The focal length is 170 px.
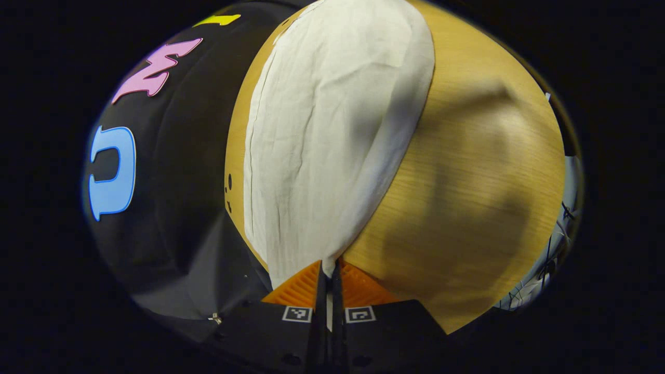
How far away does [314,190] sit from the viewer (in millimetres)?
148

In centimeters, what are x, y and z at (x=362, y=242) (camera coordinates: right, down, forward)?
(2.3, 4.5, 11.7)

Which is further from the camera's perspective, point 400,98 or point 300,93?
point 300,93

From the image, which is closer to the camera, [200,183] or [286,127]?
[286,127]

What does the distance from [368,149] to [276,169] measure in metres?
0.129

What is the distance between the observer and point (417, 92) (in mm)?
73

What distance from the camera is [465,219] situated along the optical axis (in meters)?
0.066

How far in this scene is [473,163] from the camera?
61 millimetres

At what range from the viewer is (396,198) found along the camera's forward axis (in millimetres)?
97

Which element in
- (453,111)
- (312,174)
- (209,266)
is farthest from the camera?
(209,266)

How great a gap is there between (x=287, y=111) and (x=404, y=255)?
201 millimetres

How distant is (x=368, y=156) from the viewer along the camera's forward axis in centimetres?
10.4

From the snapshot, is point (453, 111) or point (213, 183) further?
point (213, 183)

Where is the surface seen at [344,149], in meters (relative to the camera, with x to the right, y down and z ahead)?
(0.009, -0.034, 0.120)

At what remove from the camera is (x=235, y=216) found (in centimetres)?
42.6

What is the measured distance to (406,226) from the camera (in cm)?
9.3

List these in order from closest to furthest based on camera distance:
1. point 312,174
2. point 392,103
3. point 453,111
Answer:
point 453,111 < point 392,103 < point 312,174

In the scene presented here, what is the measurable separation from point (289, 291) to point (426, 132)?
5.30 inches

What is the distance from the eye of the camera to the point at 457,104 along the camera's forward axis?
0.198 feet

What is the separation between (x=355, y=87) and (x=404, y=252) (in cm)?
14.0

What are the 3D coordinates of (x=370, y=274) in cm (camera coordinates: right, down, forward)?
(3.0, 7.5, 11.2)

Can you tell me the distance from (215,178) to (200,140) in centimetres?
17.4

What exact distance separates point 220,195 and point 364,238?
0.628 m
